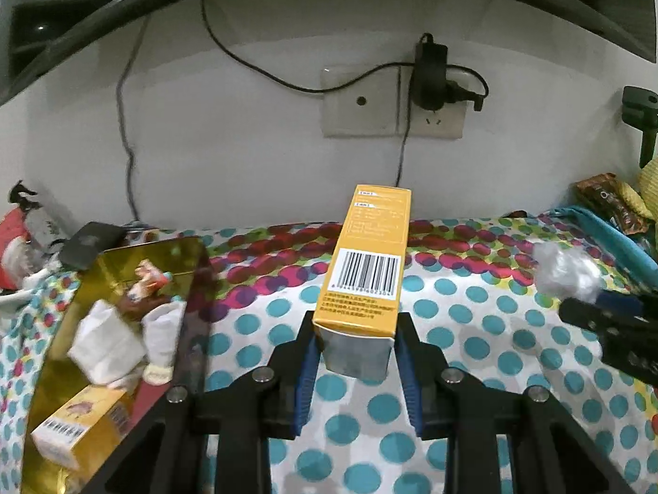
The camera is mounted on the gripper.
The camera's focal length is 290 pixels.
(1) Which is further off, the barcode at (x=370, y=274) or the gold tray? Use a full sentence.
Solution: Between the barcode at (x=370, y=274) and the gold tray, the greater distance from the camera belongs to the gold tray.
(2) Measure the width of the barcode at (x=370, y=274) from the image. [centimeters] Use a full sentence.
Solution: The span of the barcode at (x=370, y=274) from edge to edge is 2.6 centimetres.
